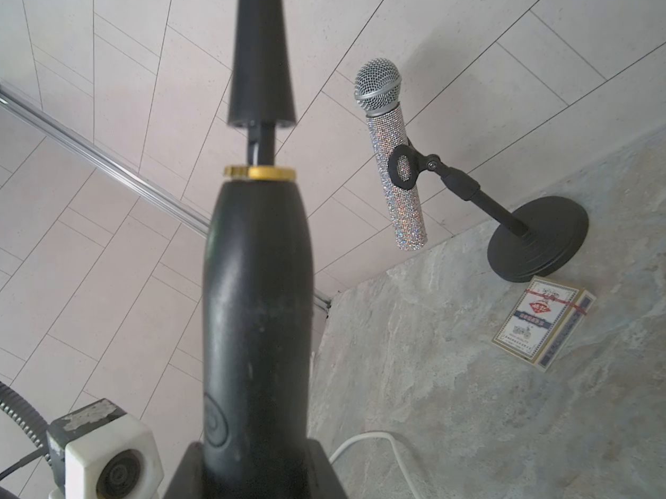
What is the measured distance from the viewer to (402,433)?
536 mm

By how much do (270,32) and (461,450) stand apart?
1.610 ft

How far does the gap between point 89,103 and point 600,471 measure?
2.996 ft

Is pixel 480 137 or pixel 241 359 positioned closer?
pixel 241 359

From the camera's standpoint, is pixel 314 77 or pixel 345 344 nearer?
pixel 314 77

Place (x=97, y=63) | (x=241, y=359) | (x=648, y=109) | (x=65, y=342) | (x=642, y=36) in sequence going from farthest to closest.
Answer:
1. (x=65, y=342)
2. (x=97, y=63)
3. (x=648, y=109)
4. (x=642, y=36)
5. (x=241, y=359)

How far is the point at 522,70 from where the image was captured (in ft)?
1.558

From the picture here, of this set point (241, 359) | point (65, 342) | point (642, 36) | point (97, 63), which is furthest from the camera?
point (65, 342)

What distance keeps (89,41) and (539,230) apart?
750 mm

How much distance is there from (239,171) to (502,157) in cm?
55.9

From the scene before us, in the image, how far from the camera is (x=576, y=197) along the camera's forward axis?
52.5 centimetres

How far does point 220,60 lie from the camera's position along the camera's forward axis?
53.3cm

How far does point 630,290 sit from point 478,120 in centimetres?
24.4

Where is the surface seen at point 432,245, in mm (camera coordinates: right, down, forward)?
(172, -6, 718)

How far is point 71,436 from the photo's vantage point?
5.67 inches

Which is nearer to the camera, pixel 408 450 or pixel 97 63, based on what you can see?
pixel 408 450

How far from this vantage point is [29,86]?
2.176ft

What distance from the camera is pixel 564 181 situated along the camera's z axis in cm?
55.6

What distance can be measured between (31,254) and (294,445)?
85.5 centimetres

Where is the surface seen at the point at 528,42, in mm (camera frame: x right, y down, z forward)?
(204, -212, 453)

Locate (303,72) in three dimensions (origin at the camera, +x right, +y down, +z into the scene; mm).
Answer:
(-48, -240, 525)

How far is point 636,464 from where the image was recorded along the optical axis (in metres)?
0.343

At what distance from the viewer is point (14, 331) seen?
1.922 feet
